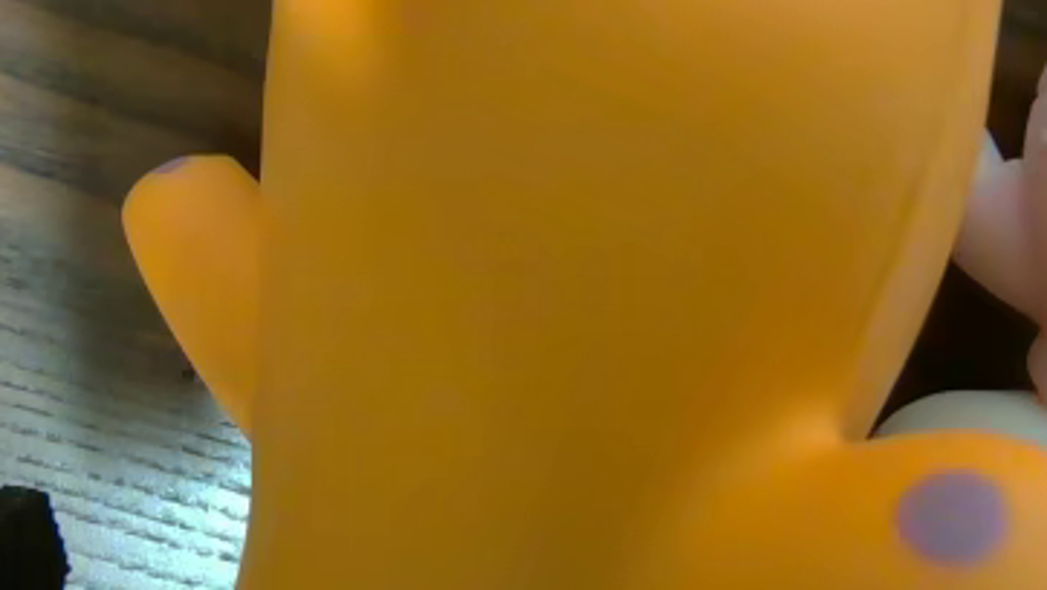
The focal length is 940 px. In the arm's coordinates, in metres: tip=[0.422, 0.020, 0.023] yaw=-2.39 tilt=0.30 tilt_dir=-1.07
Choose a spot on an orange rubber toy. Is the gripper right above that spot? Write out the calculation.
Orange rubber toy: pixel (545, 308)
Where the gripper would land: (480, 543)
Error right in the picture ~ 0.003 m
Error up in the picture ~ 0.030 m
Picture right, in the arm's axes = (cos(yaw), sin(yaw)) = (cos(-2.39), sin(-2.39)) = (-0.731, -0.683)
Picture up, in the arm's axes = (-sin(yaw), cos(yaw)) = (0.683, -0.731)
Move = error right * picture right + error up * picture up = 0.003 * (-0.731, -0.683) + 0.030 * (0.683, -0.731) = (0.018, -0.024) m
Goal = tip + move = (0.422, 0.020) + (0.018, -0.024) = (0.440, -0.004) m
Distance to move = sqrt(0.018**2 + (-0.024)**2) = 0.030 m
Lined up (within 0.02 m)? 0.030 >= 0.02, so no
